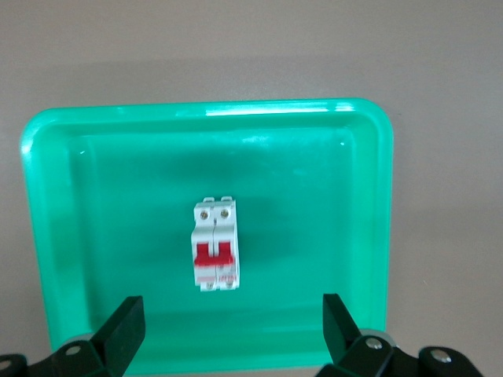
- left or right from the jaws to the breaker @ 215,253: left
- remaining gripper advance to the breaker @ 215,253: 0.083 meters
